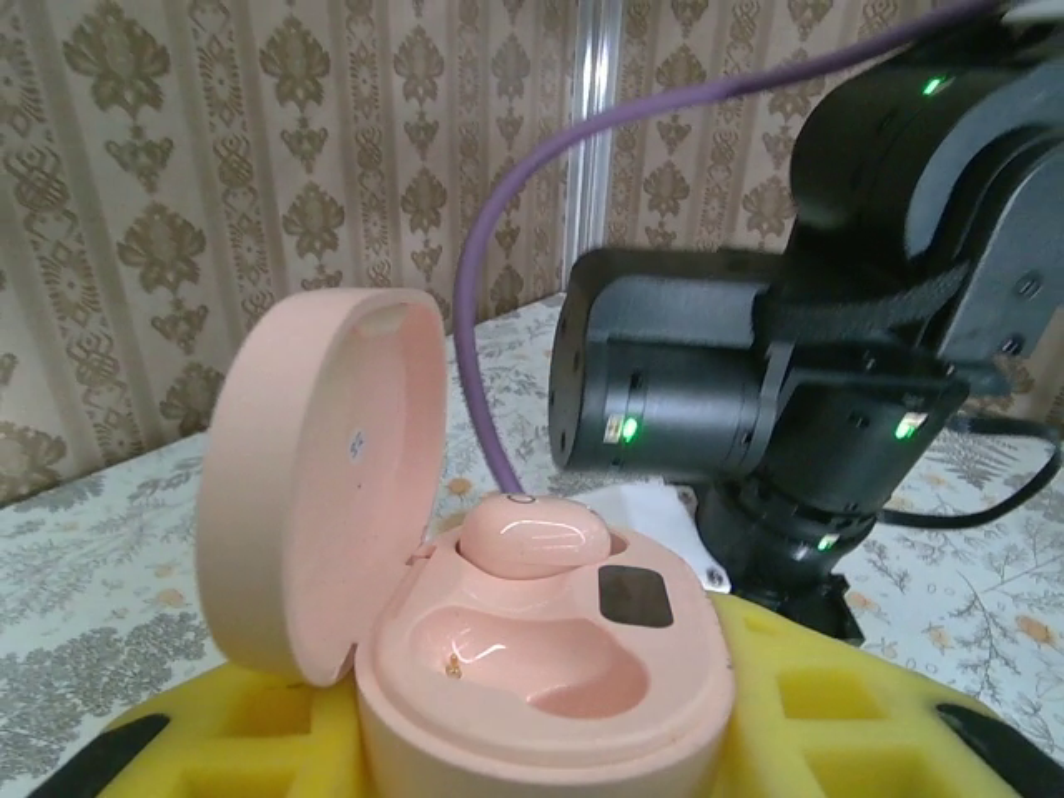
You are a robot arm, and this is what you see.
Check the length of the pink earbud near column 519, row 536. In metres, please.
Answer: Maybe 0.020 m.
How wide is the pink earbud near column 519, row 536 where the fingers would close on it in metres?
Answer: The pink earbud near column 519, row 536: about 0.011 m.
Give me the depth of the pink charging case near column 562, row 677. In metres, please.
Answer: It's 0.067 m away.
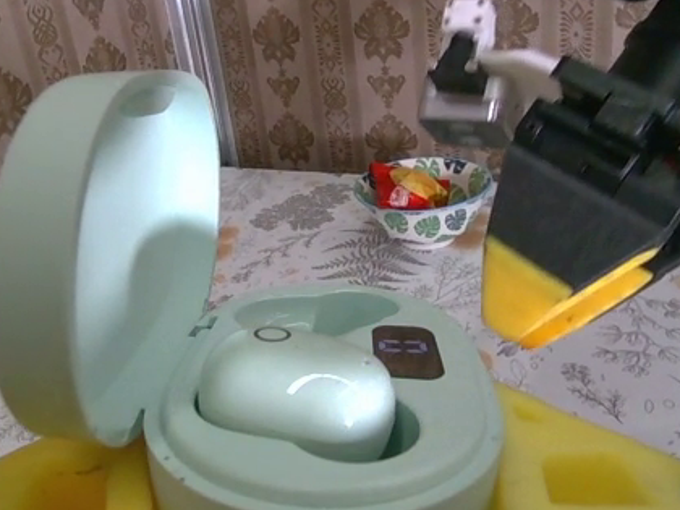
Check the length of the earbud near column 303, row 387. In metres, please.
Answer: Maybe 0.021 m.
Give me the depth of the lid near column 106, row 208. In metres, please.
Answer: It's 0.075 m away.
